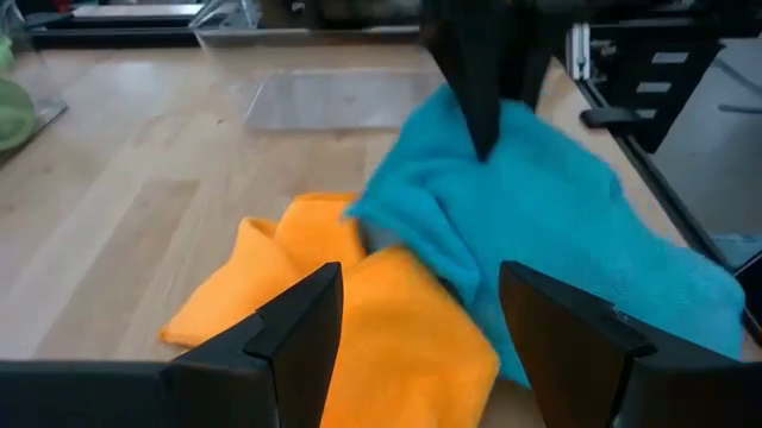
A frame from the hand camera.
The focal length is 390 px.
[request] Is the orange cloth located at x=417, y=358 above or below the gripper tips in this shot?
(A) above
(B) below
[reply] B
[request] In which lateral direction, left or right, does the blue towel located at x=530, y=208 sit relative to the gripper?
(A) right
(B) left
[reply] A
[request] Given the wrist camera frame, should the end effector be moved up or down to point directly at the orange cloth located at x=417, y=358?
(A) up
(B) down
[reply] B
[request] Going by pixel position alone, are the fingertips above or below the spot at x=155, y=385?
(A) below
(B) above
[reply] B
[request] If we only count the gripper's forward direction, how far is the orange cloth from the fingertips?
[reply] 2 inches
